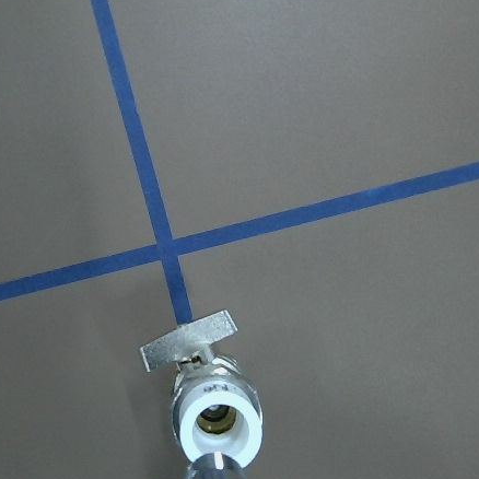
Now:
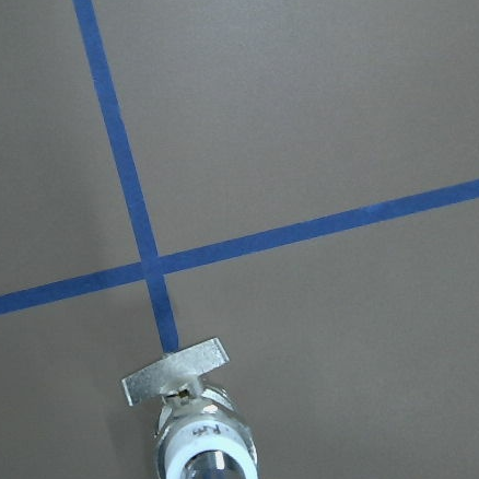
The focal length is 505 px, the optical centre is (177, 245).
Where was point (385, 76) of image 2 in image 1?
[384, 67]
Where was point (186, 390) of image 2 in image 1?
[198, 357]
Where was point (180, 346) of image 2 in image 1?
[193, 318]
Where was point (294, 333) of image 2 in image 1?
[300, 308]
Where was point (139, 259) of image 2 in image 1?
[155, 242]
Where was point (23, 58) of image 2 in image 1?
[47, 58]
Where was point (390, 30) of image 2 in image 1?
[389, 23]
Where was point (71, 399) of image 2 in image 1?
[94, 370]
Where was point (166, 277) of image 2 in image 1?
[180, 258]
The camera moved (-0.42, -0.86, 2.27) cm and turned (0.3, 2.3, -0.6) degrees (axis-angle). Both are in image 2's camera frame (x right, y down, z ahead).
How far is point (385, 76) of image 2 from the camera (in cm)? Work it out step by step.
Same point in image 1: (384, 67)
Lens distortion: small
With the camera's turn undone = (384, 67) rotated by (-0.3, -2.3, 0.6) degrees = (362, 75)
Disparity in x = 362 - 385 = -23 px
Pixels from centre = 362 - 177 = 185 px
Depth = (focal length × move right - pixels from centre × move ahead) / disparity = (505 × (-0.42) - 185 × 2.27) / (-23) = (-212.1 - 419.95) / (-23) = -632.05 / (-23) = 27.5 cm
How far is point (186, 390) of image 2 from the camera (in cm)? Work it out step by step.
Same point in image 1: (198, 357)
Lens distortion: small
With the camera's turn undone = (198, 357) rotated by (-0.3, -2.3, 0.6) degrees = (177, 360)
Disparity in y = 360 - 390 = -30 px
Pixels from centre = 360 - 245 = 115 px
Depth = (focal length × move down - pixels from centre × move ahead) / disparity = (505 × (-0.86) - 115 × 2.27) / (-30) = (-434.3 - 261.05) / (-30) = -695.35 / (-30) = 23.2 cm
